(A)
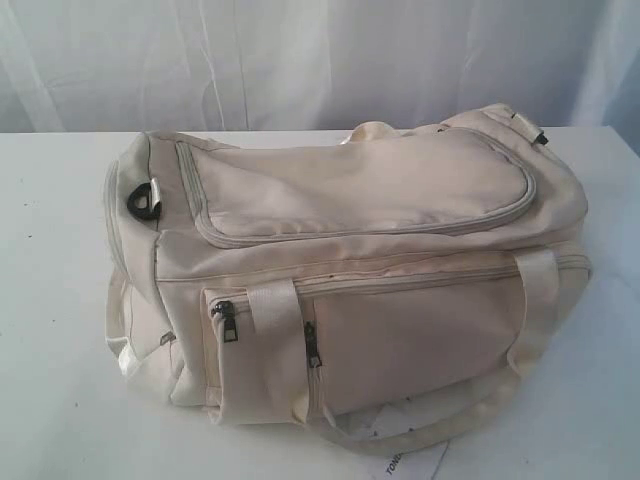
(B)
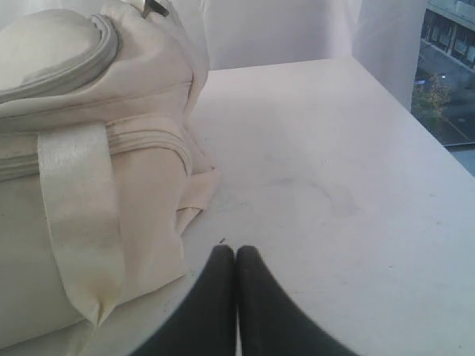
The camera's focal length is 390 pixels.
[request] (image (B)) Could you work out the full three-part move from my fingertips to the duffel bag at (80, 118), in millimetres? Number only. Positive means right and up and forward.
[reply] (-93, 20, 143)
